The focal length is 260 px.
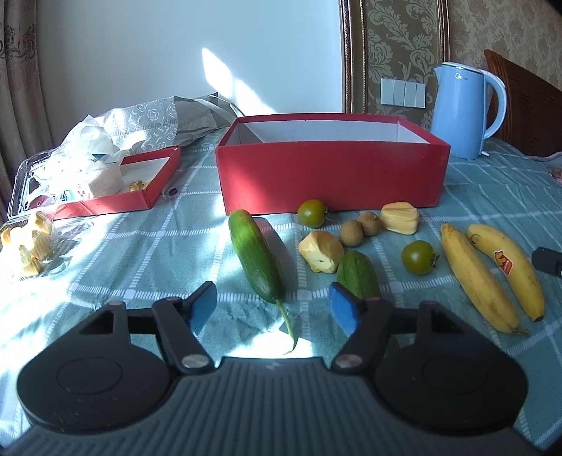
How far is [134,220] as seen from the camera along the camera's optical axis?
1.170 feet

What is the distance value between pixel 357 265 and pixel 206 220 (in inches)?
8.23

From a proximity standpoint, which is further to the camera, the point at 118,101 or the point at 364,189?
the point at 118,101

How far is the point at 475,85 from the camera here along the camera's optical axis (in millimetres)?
404

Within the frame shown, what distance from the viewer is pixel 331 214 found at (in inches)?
13.26

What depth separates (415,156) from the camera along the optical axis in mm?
289

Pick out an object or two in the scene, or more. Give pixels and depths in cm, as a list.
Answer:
- red box [332, 175]: 30.7 cm
- long cucumber [255, 255]: 24.0 cm

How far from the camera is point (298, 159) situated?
29.5 cm

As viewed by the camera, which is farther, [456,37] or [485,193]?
[456,37]

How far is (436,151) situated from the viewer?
0.28 metres

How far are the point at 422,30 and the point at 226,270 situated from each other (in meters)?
0.94

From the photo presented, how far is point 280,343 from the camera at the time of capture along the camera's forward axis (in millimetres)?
192

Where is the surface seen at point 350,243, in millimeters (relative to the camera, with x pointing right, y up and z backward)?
(84, -23, -274)

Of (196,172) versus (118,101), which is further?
(118,101)

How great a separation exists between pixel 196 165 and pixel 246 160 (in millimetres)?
242

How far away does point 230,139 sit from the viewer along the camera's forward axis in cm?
37.2

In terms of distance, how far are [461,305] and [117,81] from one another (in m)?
1.15

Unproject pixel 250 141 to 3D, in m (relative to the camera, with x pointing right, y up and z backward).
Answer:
(-0.040, 0.146, -0.459)
